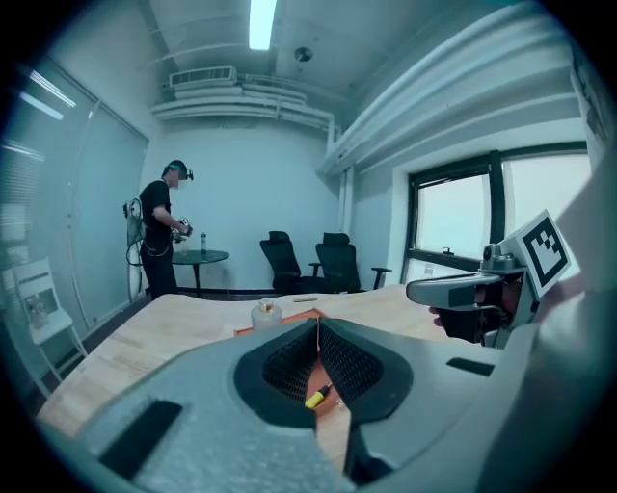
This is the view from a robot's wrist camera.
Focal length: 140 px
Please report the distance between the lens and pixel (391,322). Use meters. 0.476 m
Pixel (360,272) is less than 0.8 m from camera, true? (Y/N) N
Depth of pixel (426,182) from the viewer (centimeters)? 119.6 cm
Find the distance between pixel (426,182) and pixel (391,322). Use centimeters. 147.4 cm
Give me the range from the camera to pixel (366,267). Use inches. 68.8 in
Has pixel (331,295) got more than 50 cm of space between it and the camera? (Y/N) Y
